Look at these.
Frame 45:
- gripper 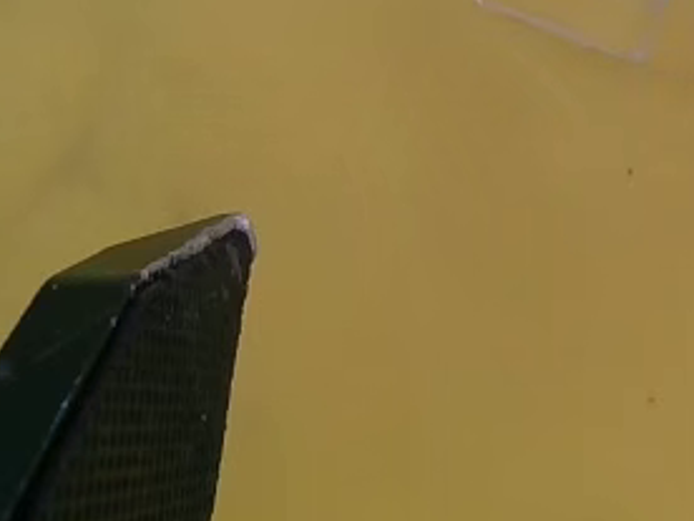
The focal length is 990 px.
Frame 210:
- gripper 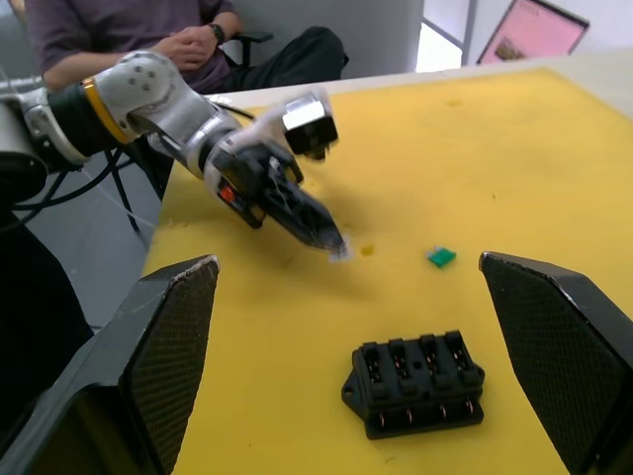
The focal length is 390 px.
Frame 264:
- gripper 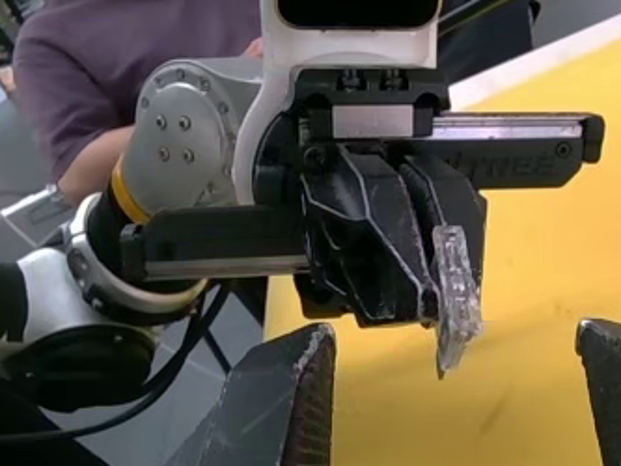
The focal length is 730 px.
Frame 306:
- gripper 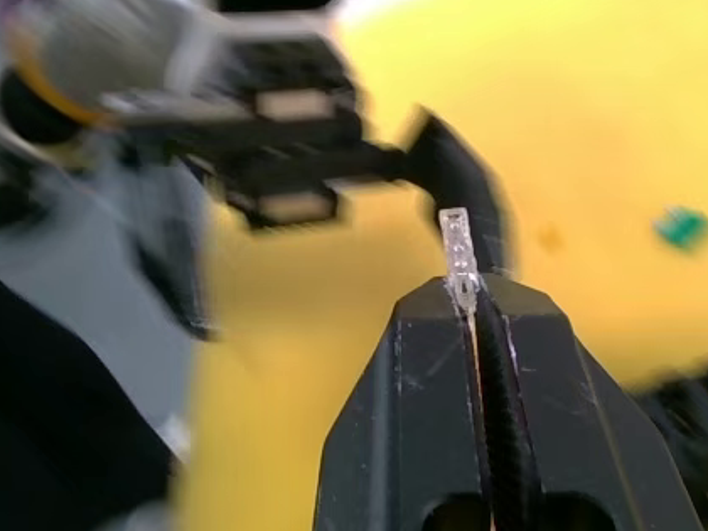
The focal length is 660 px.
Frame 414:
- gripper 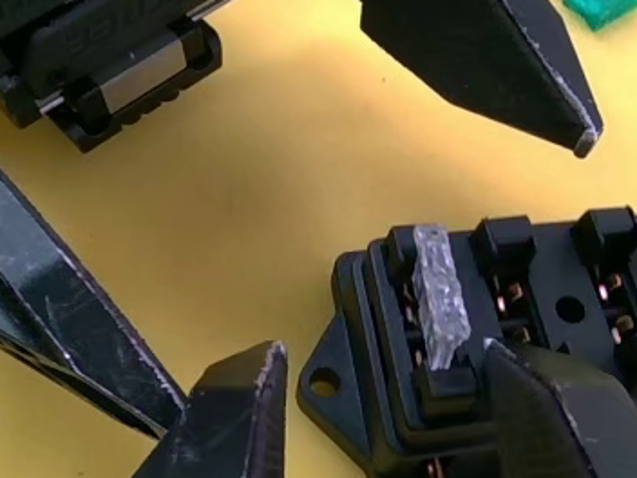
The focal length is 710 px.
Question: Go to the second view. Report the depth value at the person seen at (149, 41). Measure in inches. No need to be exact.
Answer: 39

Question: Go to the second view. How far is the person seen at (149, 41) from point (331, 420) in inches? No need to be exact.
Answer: 42

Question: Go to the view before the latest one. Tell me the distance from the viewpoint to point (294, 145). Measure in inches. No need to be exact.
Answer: 8

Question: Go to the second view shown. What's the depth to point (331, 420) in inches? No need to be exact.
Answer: 8

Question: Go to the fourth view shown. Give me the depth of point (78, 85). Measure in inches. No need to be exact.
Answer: 12

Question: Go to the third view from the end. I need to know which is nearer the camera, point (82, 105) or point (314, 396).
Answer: point (314, 396)

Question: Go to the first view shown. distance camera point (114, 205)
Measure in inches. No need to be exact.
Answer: 7

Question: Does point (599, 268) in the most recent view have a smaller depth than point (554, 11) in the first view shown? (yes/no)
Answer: Yes

